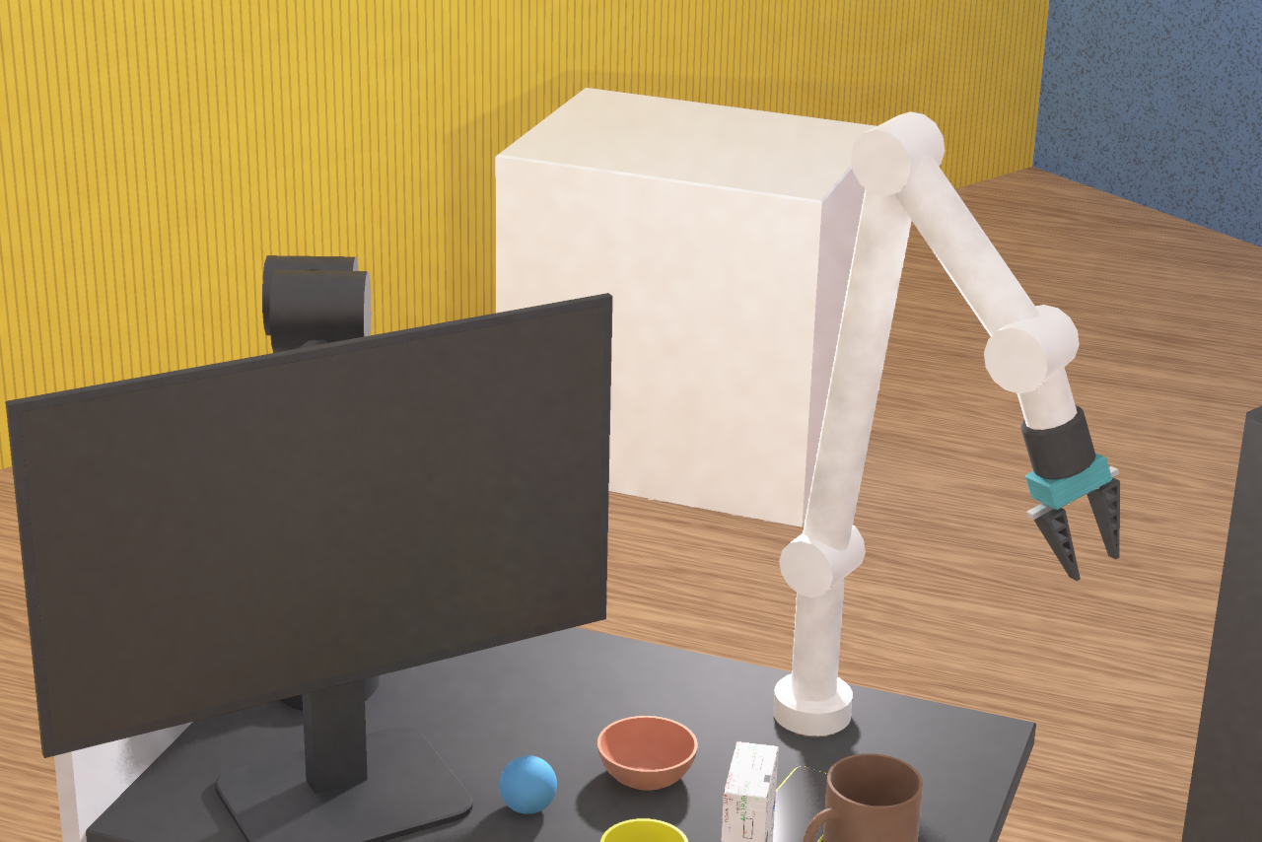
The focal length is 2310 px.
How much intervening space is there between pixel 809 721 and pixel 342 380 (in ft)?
2.093

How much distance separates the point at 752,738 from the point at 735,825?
390mm

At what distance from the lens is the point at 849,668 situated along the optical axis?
3.986 metres

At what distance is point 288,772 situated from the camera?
2.297 m

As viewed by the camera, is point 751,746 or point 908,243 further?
point 908,243

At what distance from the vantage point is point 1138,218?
6.042 m

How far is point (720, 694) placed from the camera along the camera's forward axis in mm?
2464

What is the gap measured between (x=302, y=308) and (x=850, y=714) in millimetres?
705

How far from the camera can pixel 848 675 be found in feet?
13.009

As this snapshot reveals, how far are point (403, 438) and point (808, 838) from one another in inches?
20.62

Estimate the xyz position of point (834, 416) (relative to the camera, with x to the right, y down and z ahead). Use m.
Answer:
(0.198, -0.004, 2.245)

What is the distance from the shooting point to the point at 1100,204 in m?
6.131

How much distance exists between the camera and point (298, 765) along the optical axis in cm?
230.9

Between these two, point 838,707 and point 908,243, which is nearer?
point 838,707

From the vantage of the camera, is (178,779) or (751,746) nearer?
(751,746)

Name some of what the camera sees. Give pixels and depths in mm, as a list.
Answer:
- bowl [647,751]: 2347 mm

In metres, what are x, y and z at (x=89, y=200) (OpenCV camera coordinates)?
(-1.059, -0.431, 4.515)

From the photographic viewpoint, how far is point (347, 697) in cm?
223.7
